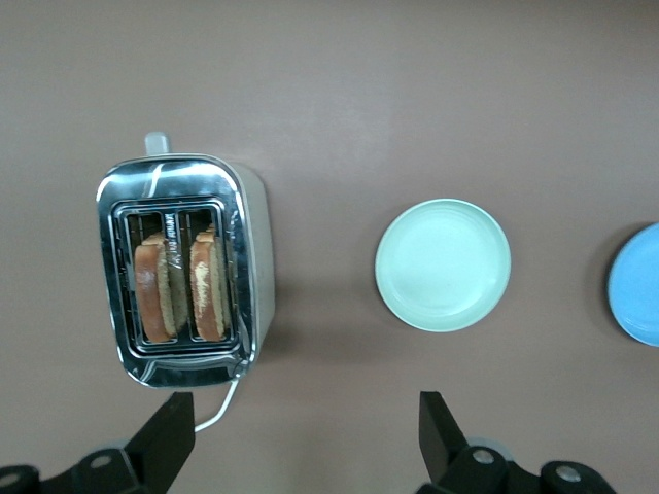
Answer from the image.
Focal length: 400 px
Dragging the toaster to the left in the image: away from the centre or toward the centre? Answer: away from the centre
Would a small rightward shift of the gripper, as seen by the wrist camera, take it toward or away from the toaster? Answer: away from
